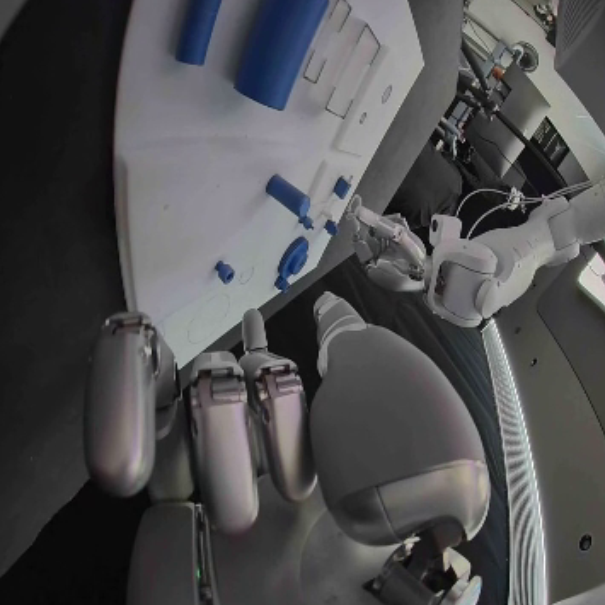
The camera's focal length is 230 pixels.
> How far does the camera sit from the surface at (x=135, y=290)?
5.1in
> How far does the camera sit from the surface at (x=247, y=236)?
8.2in
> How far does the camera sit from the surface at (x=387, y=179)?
22.1in
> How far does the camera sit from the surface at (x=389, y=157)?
18.2in
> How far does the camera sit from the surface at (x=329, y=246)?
20.2in
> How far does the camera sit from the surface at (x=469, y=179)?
75.0in
